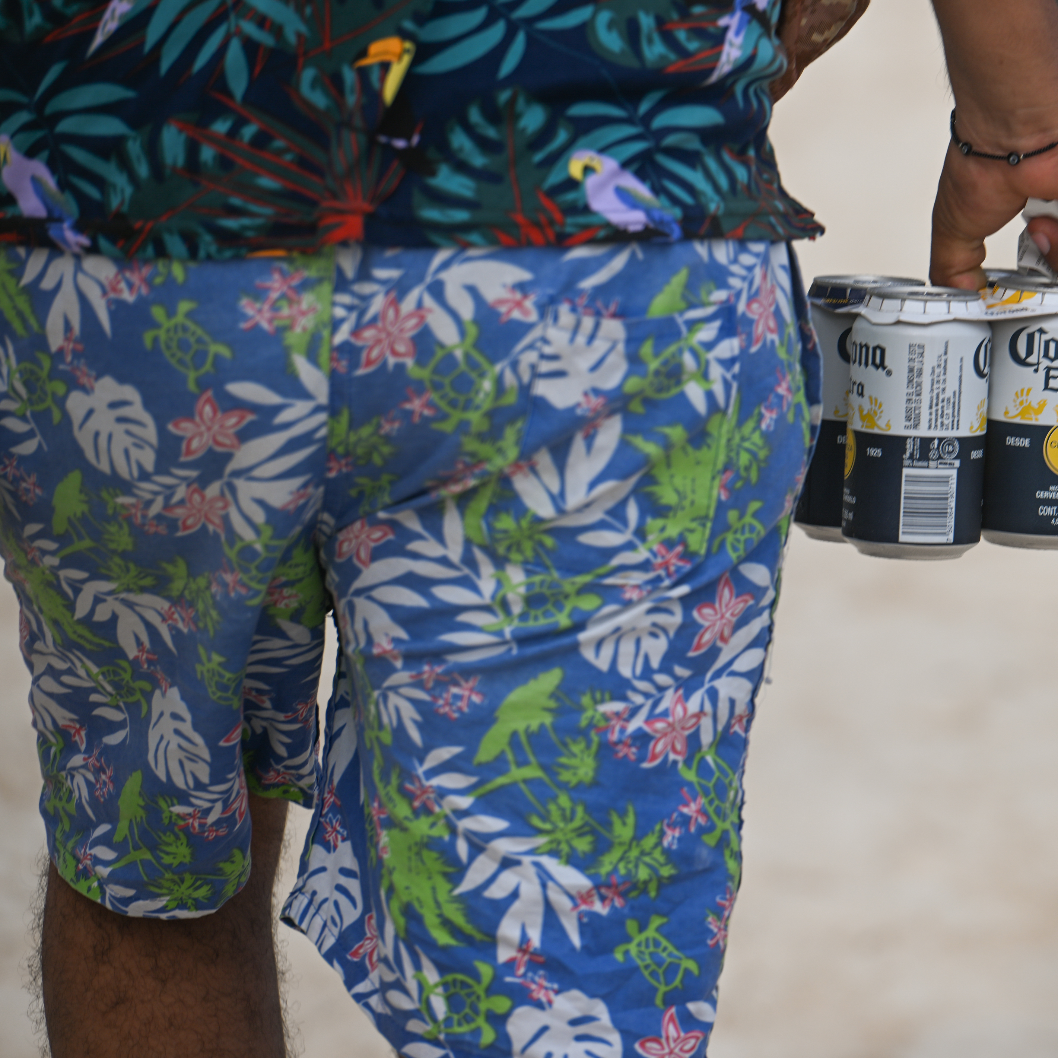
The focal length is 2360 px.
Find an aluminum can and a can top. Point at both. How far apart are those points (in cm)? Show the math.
Aluminum can: at (915, 422), depth ≈ 108.5 cm
Can top: at (1046, 297), depth ≈ 110.4 cm
Offset in the image plane ≈ 8.6 cm
Depth offset = 110.4 - 108.5 = 1.9 cm
Total distance = sqrt(offset in the image plane^2 + depth offset^2) = sqrt(8.6^2 + 1.9^2) = 8.8 cm
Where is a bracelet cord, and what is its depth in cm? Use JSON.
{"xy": [1037, 151], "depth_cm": 108.4}
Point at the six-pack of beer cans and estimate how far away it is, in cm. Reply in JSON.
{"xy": [1024, 418], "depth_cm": 110.9}
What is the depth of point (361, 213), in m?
0.833
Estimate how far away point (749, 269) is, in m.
0.886
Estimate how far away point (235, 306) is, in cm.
83.7
